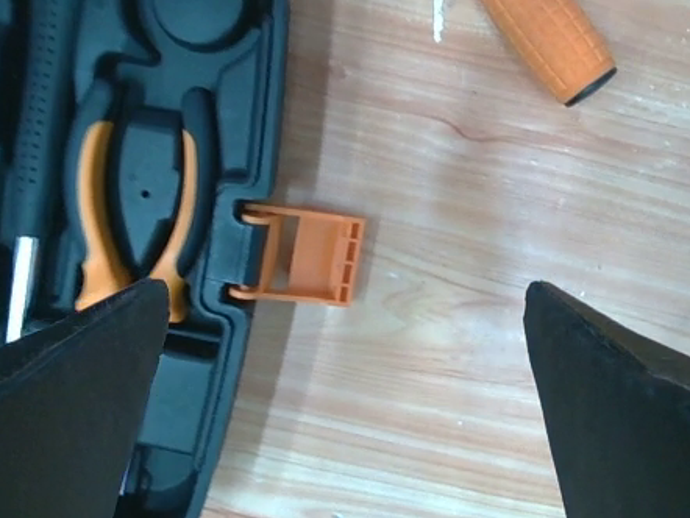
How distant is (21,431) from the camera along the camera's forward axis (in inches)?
3.62

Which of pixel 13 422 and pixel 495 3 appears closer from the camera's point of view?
pixel 13 422

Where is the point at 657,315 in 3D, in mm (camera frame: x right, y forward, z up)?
(126, 241, -23)

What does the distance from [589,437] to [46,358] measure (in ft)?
0.305

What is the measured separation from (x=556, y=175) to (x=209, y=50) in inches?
5.62

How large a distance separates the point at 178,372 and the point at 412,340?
0.092 m

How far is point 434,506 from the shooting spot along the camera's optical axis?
26.3 cm

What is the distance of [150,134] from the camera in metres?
0.226

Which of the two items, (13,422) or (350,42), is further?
(350,42)

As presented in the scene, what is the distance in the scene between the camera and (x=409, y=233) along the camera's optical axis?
24.4 centimetres

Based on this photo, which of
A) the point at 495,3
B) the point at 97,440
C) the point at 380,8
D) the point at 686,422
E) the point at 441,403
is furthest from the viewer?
the point at 441,403

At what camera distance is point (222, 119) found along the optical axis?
8.51 inches

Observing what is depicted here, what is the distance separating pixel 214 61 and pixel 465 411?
172 mm

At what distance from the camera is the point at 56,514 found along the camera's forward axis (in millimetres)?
103

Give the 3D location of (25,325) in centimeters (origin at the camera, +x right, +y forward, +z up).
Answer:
(-12.5, 24.4, -2.6)

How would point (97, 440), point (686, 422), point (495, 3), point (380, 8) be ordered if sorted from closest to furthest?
1. point (686, 422)
2. point (97, 440)
3. point (495, 3)
4. point (380, 8)

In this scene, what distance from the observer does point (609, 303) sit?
0.793 ft

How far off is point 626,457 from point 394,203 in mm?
161

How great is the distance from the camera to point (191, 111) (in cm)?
21.9

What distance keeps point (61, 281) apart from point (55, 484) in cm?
16.2

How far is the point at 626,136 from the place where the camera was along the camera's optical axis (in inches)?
9.07

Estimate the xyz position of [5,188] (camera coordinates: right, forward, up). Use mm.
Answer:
(-137, 247, 29)

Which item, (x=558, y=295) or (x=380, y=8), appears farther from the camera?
(x=380, y=8)
